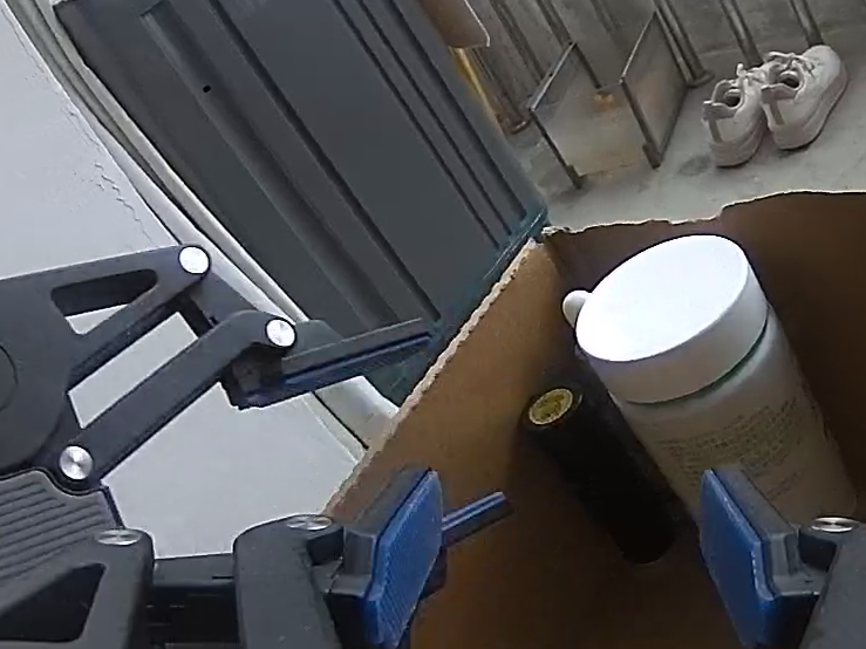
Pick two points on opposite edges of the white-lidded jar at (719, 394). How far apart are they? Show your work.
True size ~ 4.5 cm
Endpoints: (638, 434), (794, 358)
Apparent size = sqrt((794 - 638)**2 + (434 - 358)**2) = 174 px
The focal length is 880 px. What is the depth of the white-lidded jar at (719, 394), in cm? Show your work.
Distance from the camera = focal length * true size / apparent size = 880 * 4.5 / 174 = 22.8 cm
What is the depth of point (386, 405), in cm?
103.1
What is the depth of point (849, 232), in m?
0.22
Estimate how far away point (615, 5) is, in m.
1.69
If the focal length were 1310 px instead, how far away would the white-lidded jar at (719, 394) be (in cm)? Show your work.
Distance from the camera = focal length * true size / apparent size = 1310 * 4.5 / 174 = 33.9 cm
